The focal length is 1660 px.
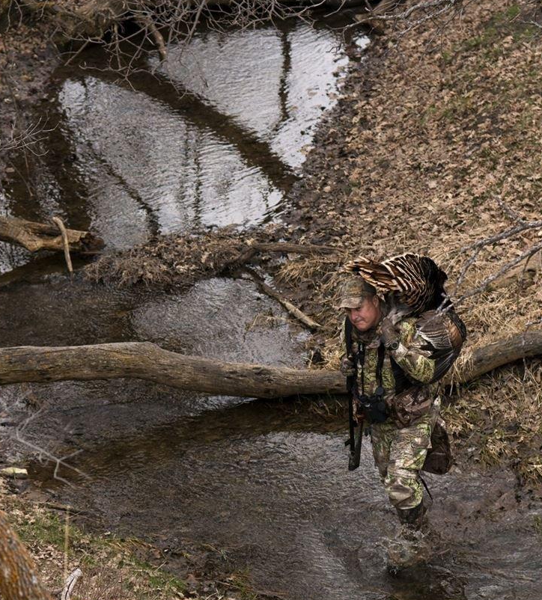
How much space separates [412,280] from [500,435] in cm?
451

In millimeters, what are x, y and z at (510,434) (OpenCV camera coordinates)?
(2110, 1186, 14615)

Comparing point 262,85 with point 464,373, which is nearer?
point 464,373

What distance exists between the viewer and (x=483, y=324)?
17.1 metres

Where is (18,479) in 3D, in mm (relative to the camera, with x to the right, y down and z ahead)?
(-2230, 1583, 14639)

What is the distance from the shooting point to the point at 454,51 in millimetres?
29558

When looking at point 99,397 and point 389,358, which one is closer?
point 389,358

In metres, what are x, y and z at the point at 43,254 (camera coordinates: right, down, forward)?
(-3.17, -0.63, 23.04)

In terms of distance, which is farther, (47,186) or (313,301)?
(47,186)

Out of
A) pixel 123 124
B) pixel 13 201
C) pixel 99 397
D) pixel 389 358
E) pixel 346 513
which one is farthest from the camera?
pixel 123 124

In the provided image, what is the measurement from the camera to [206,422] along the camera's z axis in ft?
54.2

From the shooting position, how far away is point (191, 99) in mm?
32295

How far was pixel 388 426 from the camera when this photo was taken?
11.7m

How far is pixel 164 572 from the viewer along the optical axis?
479 inches

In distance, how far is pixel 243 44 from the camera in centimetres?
3673

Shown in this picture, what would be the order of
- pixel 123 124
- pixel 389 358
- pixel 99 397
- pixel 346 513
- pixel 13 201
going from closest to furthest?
pixel 389 358 < pixel 346 513 < pixel 99 397 < pixel 13 201 < pixel 123 124

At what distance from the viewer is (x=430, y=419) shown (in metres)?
11.7

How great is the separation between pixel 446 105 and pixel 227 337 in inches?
356

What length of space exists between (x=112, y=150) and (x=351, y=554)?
684 inches

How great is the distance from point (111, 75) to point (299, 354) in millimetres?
18062

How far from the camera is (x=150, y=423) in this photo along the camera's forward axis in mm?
16596

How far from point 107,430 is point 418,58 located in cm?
1586

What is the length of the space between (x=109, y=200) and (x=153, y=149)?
318cm
